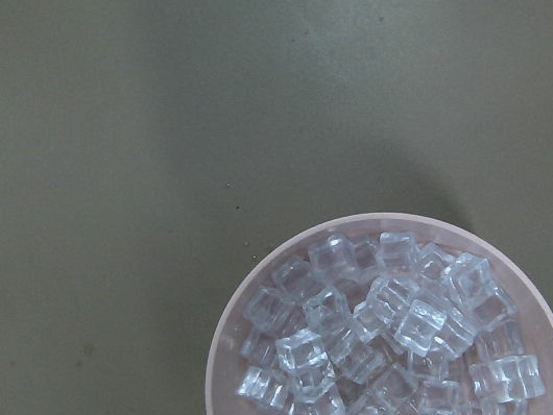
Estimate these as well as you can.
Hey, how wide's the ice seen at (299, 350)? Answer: approx. 29 mm
